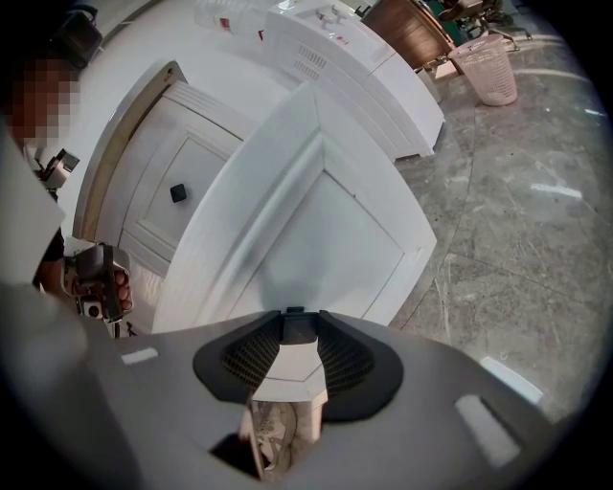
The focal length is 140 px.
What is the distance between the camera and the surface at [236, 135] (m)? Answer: 0.232 m.
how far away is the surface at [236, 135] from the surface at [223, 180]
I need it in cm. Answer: 24.2 cm.
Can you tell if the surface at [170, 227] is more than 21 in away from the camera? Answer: Nope.
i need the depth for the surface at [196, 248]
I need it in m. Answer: 0.087 m.
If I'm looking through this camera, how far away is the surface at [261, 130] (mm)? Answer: 81 mm.
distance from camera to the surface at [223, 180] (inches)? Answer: 3.2 in.
